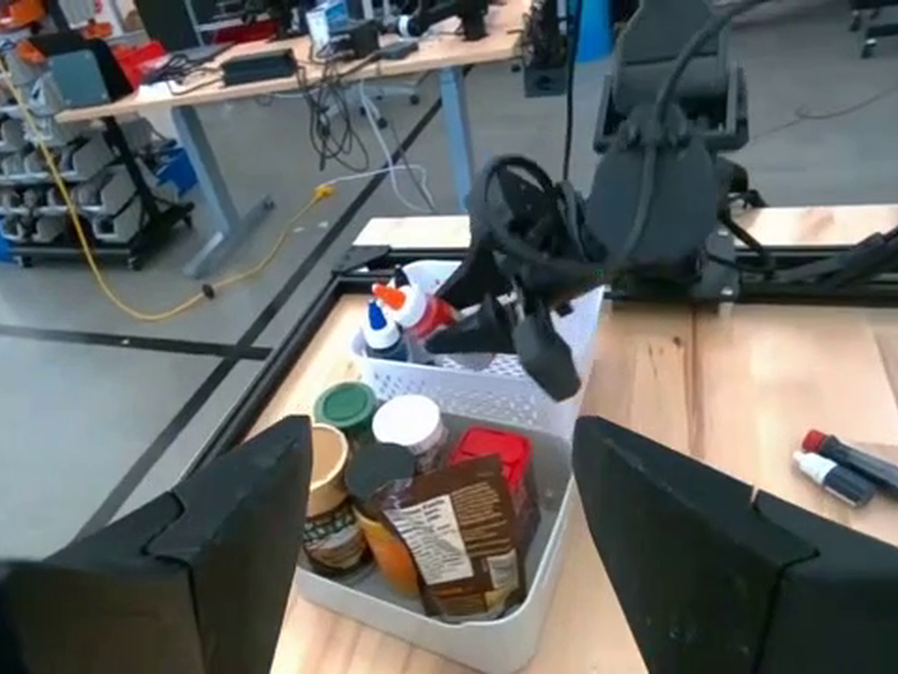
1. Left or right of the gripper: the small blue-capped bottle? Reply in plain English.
To grasp the small blue-capped bottle, the jaws have to slide left.
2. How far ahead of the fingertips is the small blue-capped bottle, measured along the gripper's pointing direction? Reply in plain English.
The gripper's remaining advance to be level with the small blue-capped bottle is 38.0 centimetres.
